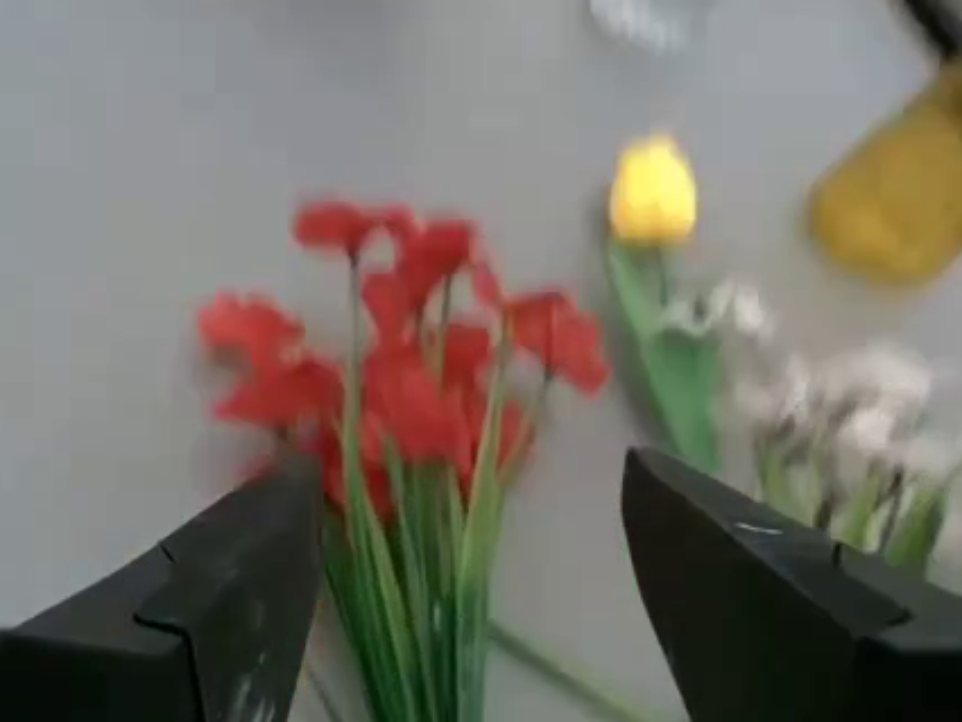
Query: L/R offset to the red spray @ <397, 379> from the tips?
Result: Left 1.3 cm
Query: From the tips of the fingers, how far forward along the approach axis is the red spray @ <397, 379>?
Result: 9.7 cm
